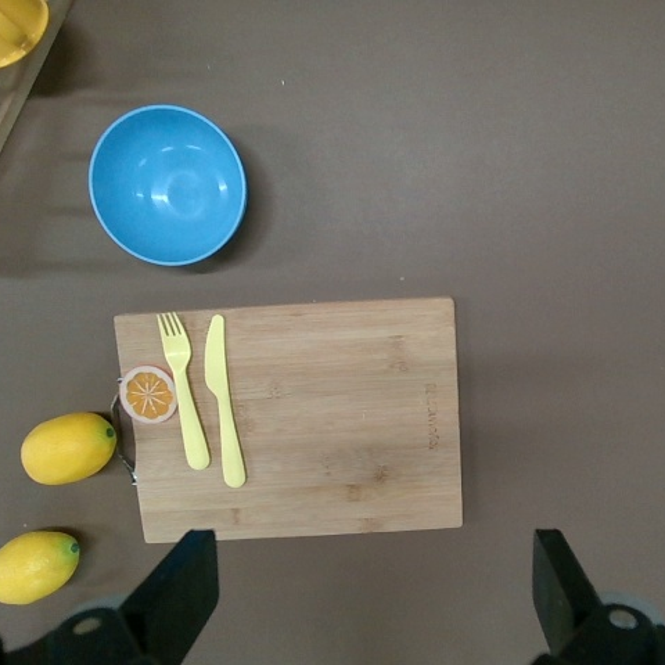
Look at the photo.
Input: Going 50 centimetres along the direction the fingers point: short of the cutting board at column 345, row 387 still?
Output: no
Input: does the gripper need to shift right to line up with the orange at column 148, row 401
Output: no
Input: Quick one: is the cutting board at column 345, row 387 leftward of the tool tip?
Output: yes
Input: tcp to the orange at column 148, row 401 along the approach axis, how far
Roughly is fine. Don't use digits.
Output: thirty-six centimetres
